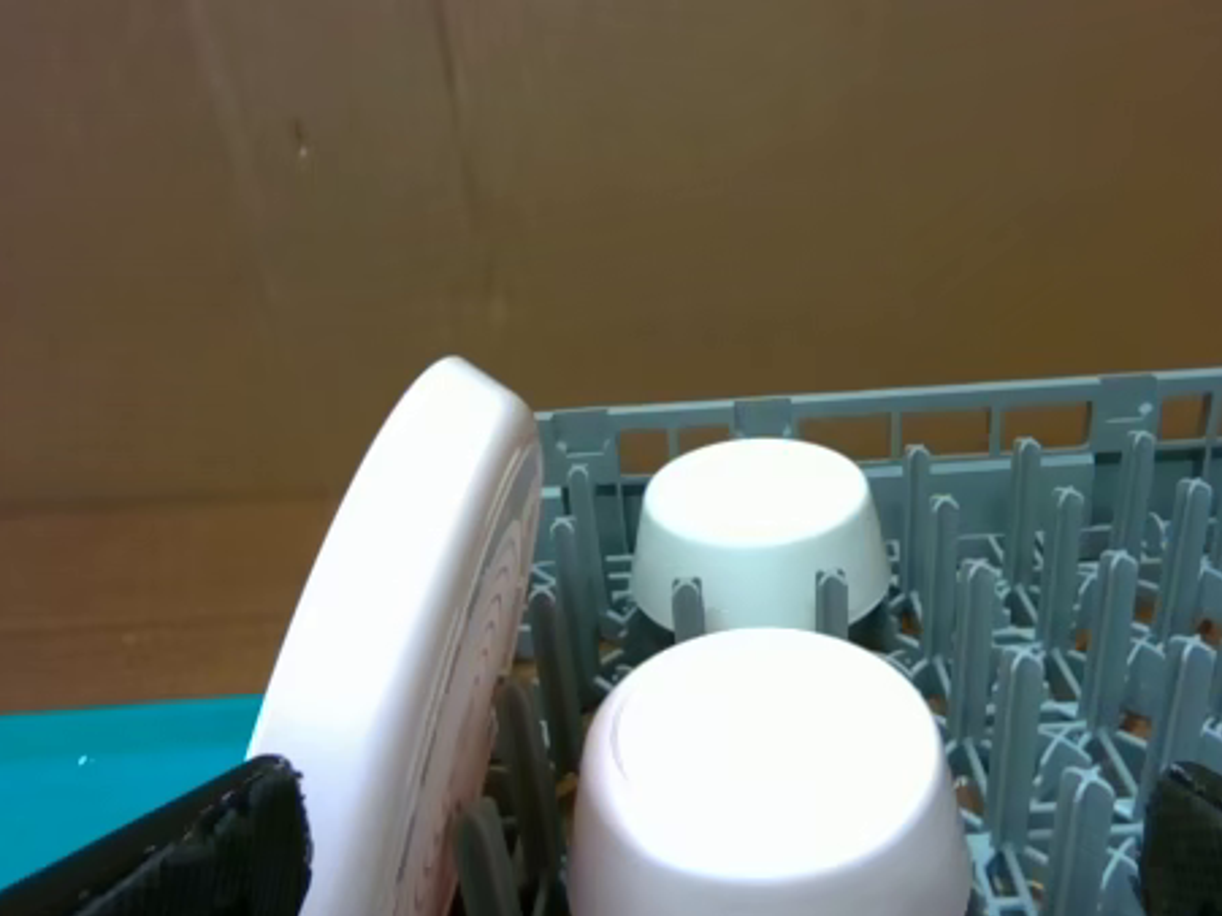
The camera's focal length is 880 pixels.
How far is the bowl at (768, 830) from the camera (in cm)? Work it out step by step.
Real size ≈ 9.9 cm
Edges: (575, 802), (955, 802)
Apparent size = 955 - 575 = 380 px
Distance from the camera = focal length * real size / apparent size = 880 * 9.9 / 380 = 22.9 cm
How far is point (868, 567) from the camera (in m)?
0.37
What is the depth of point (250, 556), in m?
0.56
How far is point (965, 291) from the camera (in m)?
0.57
